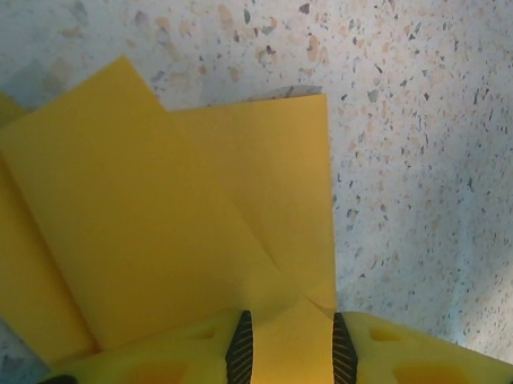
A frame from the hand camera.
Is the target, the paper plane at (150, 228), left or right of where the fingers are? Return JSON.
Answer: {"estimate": "left"}
